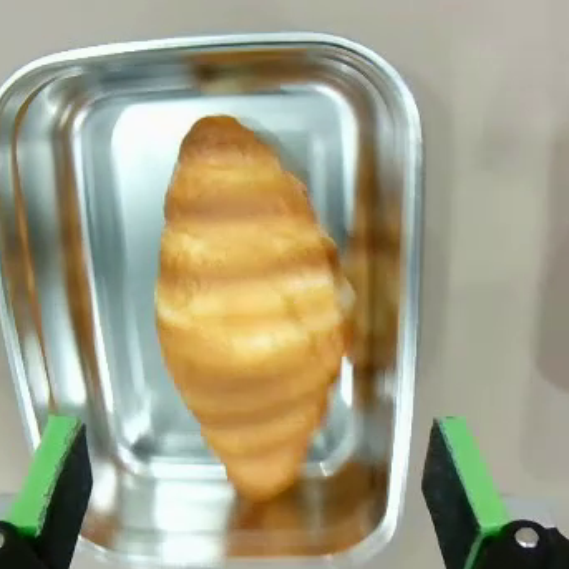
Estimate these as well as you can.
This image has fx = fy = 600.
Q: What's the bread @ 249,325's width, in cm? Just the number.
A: 6.6
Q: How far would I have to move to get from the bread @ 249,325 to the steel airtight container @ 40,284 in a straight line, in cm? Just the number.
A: 7.5
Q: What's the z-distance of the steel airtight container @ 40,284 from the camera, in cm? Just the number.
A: 19.9
